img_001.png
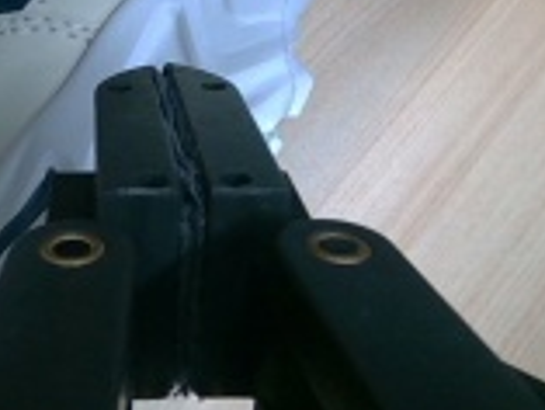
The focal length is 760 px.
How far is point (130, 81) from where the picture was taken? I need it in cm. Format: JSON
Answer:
{"result_cm": 11.7}
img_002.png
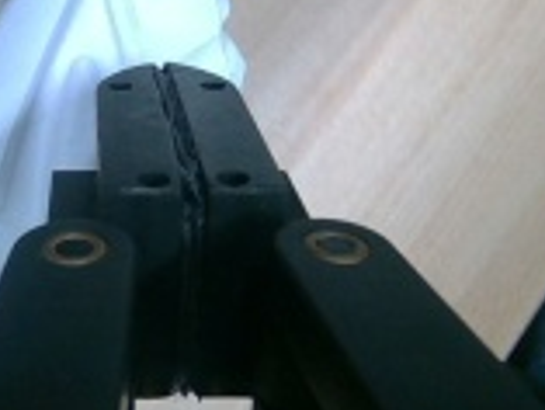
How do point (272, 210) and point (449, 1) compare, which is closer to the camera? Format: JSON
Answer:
{"result": "point (272, 210)"}
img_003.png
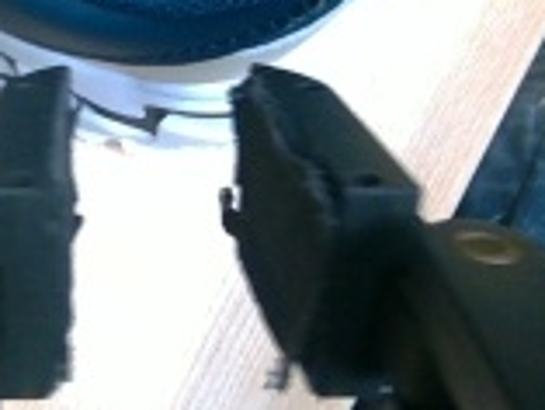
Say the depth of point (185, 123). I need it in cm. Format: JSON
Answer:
{"result_cm": 17.1}
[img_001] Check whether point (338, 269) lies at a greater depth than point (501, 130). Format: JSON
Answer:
{"result": false}
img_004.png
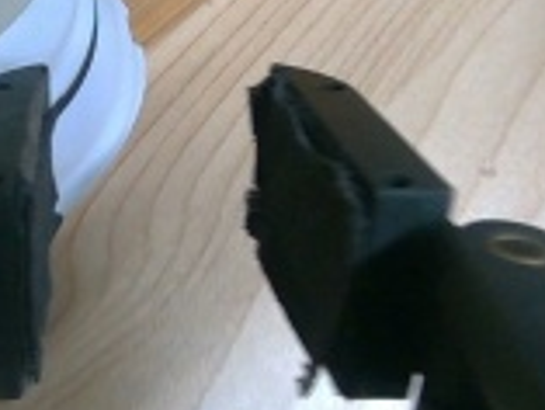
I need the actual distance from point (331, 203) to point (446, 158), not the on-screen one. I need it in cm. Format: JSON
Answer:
{"result_cm": 9.8}
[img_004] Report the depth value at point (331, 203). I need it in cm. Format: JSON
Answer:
{"result_cm": 8.8}
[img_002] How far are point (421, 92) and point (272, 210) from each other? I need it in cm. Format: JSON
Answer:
{"result_cm": 14.4}
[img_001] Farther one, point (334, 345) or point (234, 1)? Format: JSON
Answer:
{"result": "point (234, 1)"}
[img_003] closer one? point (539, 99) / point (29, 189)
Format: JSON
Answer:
{"result": "point (29, 189)"}
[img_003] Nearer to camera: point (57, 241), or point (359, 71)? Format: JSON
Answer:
{"result": "point (57, 241)"}
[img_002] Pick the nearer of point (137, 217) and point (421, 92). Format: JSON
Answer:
{"result": "point (137, 217)"}
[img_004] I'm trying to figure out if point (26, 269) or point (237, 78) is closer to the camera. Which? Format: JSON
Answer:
{"result": "point (26, 269)"}
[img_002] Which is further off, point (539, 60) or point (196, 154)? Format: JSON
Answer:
{"result": "point (539, 60)"}
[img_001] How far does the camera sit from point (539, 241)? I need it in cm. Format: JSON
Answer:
{"result_cm": 25.3}
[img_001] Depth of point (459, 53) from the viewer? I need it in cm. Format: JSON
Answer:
{"result_cm": 24.7}
